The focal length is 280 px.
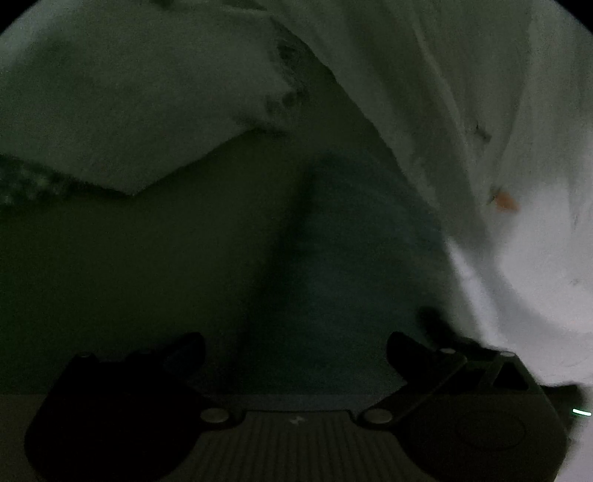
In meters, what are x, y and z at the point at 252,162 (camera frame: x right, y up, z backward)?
(-0.036, 0.076, -0.212)

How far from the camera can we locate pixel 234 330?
179mm

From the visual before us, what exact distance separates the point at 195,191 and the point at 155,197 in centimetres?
2.9

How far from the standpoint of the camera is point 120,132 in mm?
131

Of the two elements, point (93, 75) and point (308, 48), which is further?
point (308, 48)

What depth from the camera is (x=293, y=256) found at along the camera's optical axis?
21.4 cm

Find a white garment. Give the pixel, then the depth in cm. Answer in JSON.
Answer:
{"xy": [500, 111], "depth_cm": 21.0}

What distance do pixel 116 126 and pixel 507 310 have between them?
715 millimetres

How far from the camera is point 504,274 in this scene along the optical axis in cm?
40.2

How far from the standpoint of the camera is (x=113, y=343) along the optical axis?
12.4 centimetres

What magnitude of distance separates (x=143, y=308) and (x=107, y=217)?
0.06 metres

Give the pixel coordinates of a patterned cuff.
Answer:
(31,183)

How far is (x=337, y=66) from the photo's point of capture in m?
0.30

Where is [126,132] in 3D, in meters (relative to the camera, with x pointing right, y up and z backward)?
(-0.105, 0.077, -0.134)

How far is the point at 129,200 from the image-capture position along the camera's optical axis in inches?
5.65

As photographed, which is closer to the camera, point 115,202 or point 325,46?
point 115,202

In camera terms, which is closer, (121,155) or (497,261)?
(121,155)

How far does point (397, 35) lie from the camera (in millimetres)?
217

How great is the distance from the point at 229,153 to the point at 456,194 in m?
0.30
